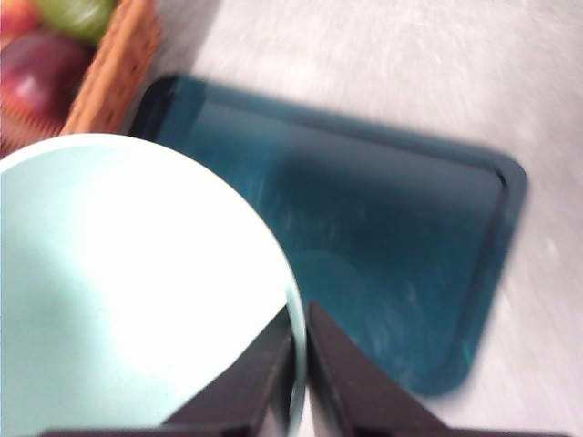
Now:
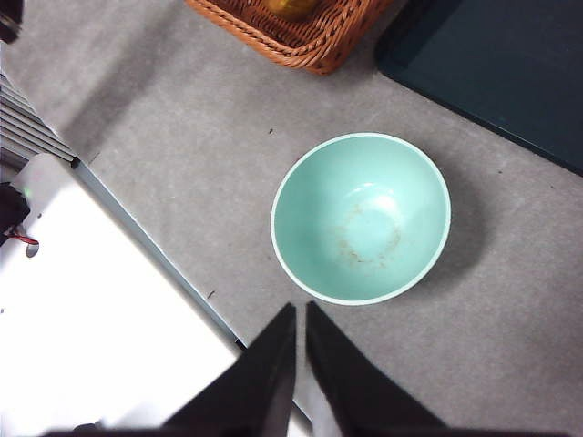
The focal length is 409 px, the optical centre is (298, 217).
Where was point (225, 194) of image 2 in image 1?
out of view
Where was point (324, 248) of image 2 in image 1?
out of view
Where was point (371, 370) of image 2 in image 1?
on the gripper
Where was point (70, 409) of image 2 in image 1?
out of view
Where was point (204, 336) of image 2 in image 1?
out of view
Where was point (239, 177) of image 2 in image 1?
out of view
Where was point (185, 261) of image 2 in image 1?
out of view
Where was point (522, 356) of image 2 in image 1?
out of view
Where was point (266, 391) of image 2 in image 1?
on the gripper
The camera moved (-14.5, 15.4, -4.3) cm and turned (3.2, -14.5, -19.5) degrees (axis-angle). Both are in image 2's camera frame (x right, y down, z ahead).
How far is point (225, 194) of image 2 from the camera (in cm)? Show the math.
Match in image 1: out of view, so can't triangulate
Estimated depth ~ 38.1 cm
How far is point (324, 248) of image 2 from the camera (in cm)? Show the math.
Match in image 1: out of view, so can't triangulate
Estimated depth ~ 32.3 cm
